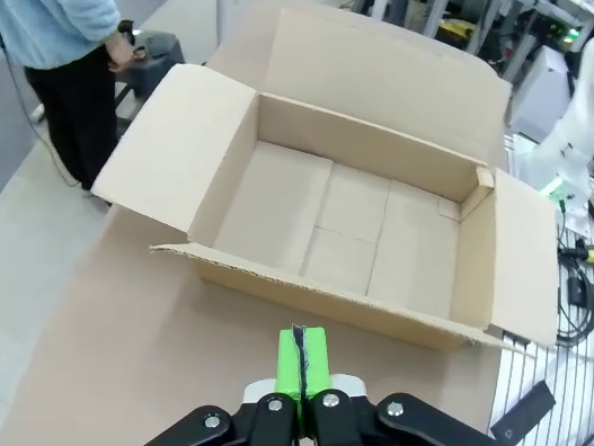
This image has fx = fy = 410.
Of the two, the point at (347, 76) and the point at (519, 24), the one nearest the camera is the point at (347, 76).
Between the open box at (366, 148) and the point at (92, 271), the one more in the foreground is the point at (92, 271).
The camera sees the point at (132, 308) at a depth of 480mm.
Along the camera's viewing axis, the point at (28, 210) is 1464mm out.
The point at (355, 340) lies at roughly 502mm from the camera.
